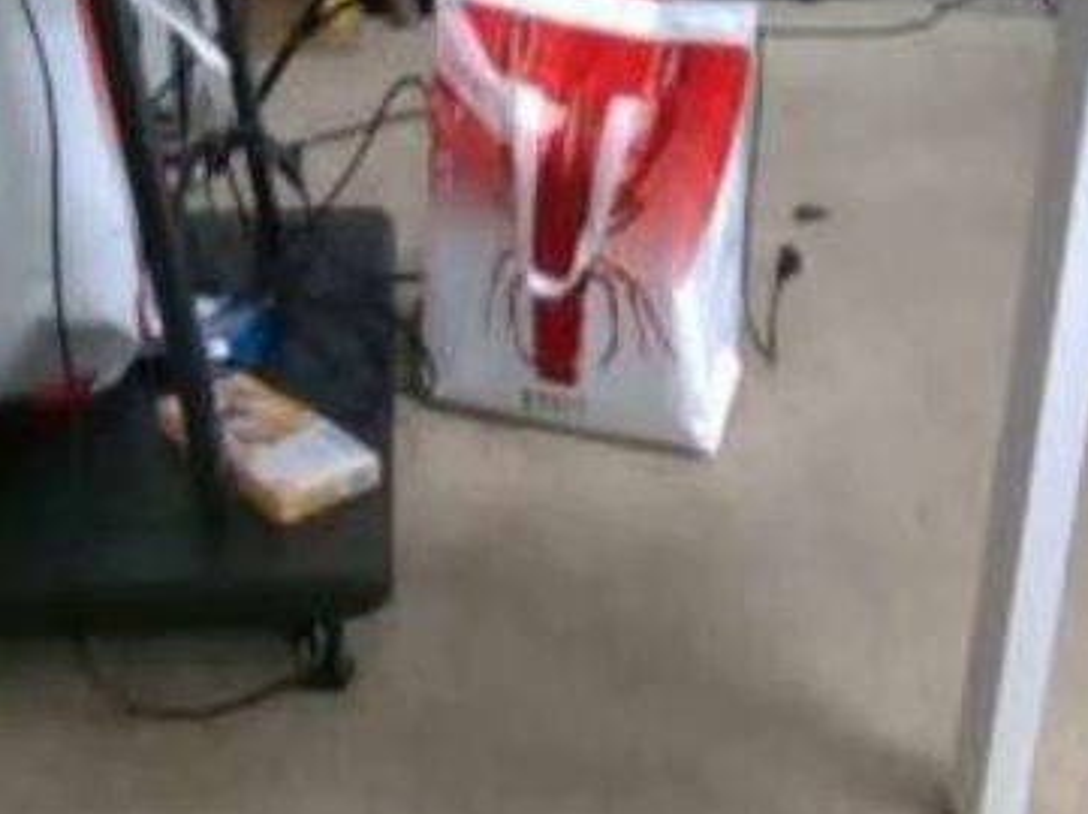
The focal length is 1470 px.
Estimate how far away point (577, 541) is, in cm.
118.9
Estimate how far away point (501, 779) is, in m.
0.953
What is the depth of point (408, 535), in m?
1.201
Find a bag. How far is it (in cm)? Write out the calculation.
Pixel: (589, 100)
Edge pixels: (433, 199), (746, 217)
Apparent size = √((746 − 433)² + (217 − 199)²) = 314 px
Real size ≈ 27.4 cm
Depth = focal length × real size ÷ apparent size = 1470 × 27.4 ÷ 314 = 128.3 cm
